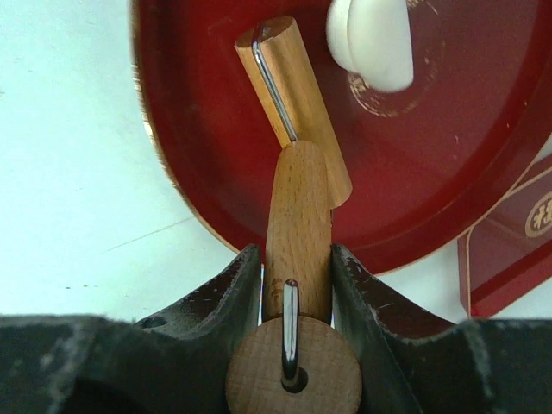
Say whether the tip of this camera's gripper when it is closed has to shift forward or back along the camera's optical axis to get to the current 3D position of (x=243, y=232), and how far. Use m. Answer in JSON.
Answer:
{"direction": "forward", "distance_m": 0.085}

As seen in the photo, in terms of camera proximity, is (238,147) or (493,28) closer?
(238,147)

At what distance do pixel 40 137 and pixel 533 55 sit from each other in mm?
324

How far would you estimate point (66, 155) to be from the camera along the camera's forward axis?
0.190 meters

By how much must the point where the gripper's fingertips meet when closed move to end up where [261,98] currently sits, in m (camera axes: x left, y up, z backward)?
(0.014, 0.069, -0.027)

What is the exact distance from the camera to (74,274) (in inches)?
8.70

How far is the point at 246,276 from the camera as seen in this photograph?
0.352 ft

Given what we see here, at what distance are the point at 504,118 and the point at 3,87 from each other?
32.3 cm

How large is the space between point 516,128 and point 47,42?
31.5cm

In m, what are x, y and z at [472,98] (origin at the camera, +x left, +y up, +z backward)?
(-0.143, 0.079, -0.262)

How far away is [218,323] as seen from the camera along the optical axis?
7.4cm

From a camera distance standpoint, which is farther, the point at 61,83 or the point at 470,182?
the point at 470,182

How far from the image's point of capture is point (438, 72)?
9.45 inches

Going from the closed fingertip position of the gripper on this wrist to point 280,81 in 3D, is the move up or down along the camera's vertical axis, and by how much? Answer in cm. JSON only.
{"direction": "up", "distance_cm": 7.4}

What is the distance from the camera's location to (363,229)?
28.2 cm

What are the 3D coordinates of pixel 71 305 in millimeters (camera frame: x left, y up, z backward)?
(124, -60, -230)

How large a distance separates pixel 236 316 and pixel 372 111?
0.192 meters

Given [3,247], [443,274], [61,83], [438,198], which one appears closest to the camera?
[61,83]

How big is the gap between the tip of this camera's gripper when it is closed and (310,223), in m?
0.021

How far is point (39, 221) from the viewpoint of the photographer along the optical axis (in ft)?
0.656

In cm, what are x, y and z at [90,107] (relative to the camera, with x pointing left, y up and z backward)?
(8.9, 4.8, -18.3)

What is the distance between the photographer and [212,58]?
0.188 metres

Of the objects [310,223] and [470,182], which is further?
[470,182]

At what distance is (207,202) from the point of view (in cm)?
21.4

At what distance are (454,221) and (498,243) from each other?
11.4cm

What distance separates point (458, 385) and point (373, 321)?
0.132 feet

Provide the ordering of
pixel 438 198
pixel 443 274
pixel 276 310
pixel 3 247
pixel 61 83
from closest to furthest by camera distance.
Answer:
pixel 276 310
pixel 61 83
pixel 3 247
pixel 438 198
pixel 443 274
